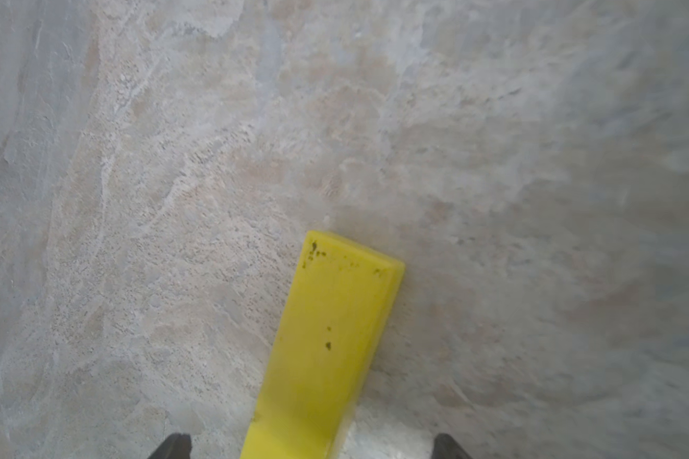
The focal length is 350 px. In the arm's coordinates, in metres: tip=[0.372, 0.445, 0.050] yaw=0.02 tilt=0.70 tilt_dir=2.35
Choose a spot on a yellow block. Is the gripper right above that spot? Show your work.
Yellow block: pixel (325, 351)
Where the gripper would land: (329, 429)
Error right in the image ≈ -0.002 m
Error up in the image ≈ 0.022 m
Image right, in the arm's axes = (cos(yaw), sin(yaw)) = (cos(0.02), sin(0.02)) = (1.000, 0.020)
Image up, in the arm's axes = (-sin(yaw), cos(yaw)) = (-0.020, 1.000)
Move = error right × image right + error up × image up = -0.002 × (1.000, 0.020) + 0.022 × (-0.020, 1.000) = (-0.002, 0.022) m
Goal = tip + move = (0.372, 0.445) + (-0.002, 0.022) = (0.370, 0.467) m
Length of the move = √((-0.002)² + 0.022²) = 0.022 m
Lined up (within 0.02 m)? 0.022 ≥ 0.02, so no
